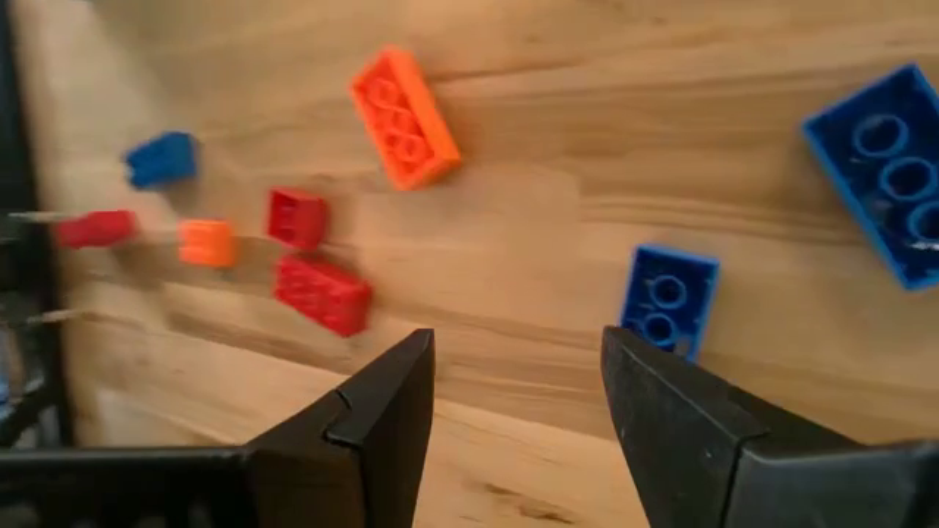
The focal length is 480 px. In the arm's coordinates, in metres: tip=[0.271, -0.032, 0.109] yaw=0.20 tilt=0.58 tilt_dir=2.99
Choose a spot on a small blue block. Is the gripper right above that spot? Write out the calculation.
Small blue block: at (672, 280)
Going straight down, the gripper lands at: (642, 271)
Gap right in the picture ≈ 0.013 m
Gap up in the picture ≈ -0.004 m
Picture right, in the arm's axes = (cos(yaw), sin(yaw)) = (cos(0.20), sin(0.20)) = (0.980, 0.199)
Picture up, in the arm's axes = (-sin(yaw), cos(yaw)) = (-0.199, 0.980)
Move = gap right × picture right + gap up × picture up = 0.013 × (0.980, 0.199) + (-0.004) × (-0.199, 0.980) = (0.014, -0.001) m
New position = tip + move = (0.271, -0.032) + (0.014, -0.001) = (0.285, -0.033) m
Distance to move = √(0.014² + (-0.001)²) = 0.014 m
Lined up (within 0.02 m)? 0.014 < 0.02, so yes
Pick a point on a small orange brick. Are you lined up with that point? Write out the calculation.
Small orange brick: at (207, 248)
Going straight down, the gripper lands at: (642, 271)
Gap right in the picture ≈ -0.298 m
Gap up in the picture ≈ -0.009 m, after correcting for the viewing angle (in raw pixels, the point is above the landing spot)
Picture right, in the arm's axes = (cos(yaw), sin(yaw)) = (cos(0.20), sin(0.20)) = (0.980, 0.199)
Picture up, in the arm's axes = (-sin(yaw), cos(yaw)) = (-0.199, 0.980)
Move = gap right × picture right + gap up × picture up = -0.298 × (0.980, 0.199) + (-0.009) × (-0.199, 0.980) = (-0.290, -0.068) m
New position = tip + move = (0.271, -0.032) + (-0.290, -0.068) = (-0.019, -0.100) m
Distance to move = √((-0.290)² + (-0.068)²) = 0.298 m
Lined up (within 0.02 m)? 0.298 ≥ 0.02, so no
